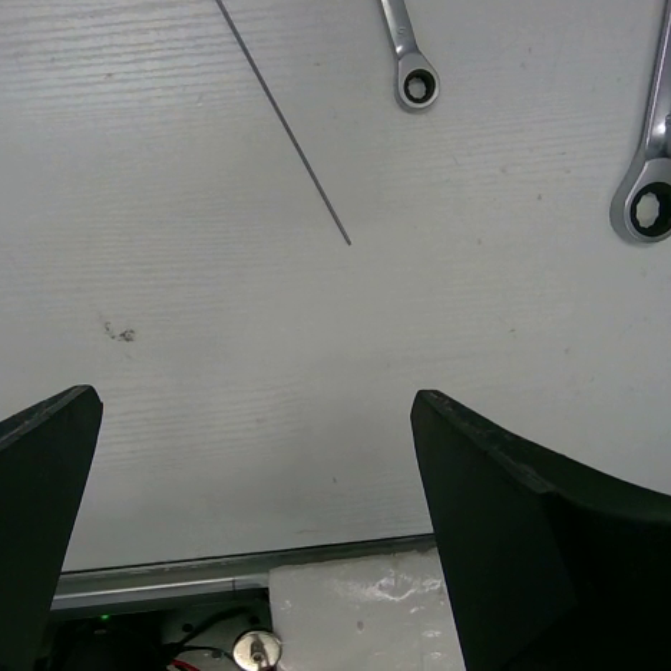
If the image is given a quarter turn clockwise, would the spanner at pixel x=655, y=172 end up below or above the small wrench at pixel x=416, y=76?
Below
After rotating the image 360 degrees, is the small wrench at pixel x=416, y=76 on the left or right of the spanner at pixel x=655, y=172?
Left
